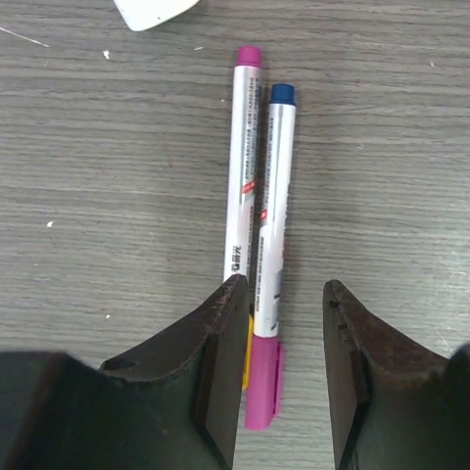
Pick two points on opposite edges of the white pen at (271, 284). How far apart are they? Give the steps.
Physical size ≈ 13.9 cm
Edges: (261, 429), (287, 84)
Size in the image = √((287 - 261)² + (429 - 84)²) = 346 px
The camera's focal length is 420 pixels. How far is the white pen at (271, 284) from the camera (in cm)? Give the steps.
Distance = focal length · physical size / size in the image = 420 · 13.9 / 346 = 16.9 cm
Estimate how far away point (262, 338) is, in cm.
17.1
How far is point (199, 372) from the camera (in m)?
0.072
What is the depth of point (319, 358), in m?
0.184
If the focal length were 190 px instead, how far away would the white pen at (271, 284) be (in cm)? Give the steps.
Distance = focal length · physical size / size in the image = 190 · 13.9 / 346 = 7.6 cm
